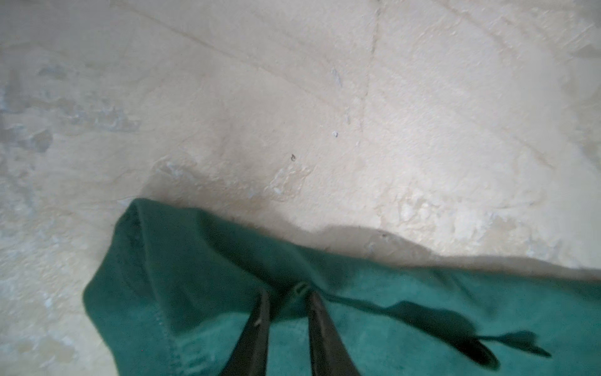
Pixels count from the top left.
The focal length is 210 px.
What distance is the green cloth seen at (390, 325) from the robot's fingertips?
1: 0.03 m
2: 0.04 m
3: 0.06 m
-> 3
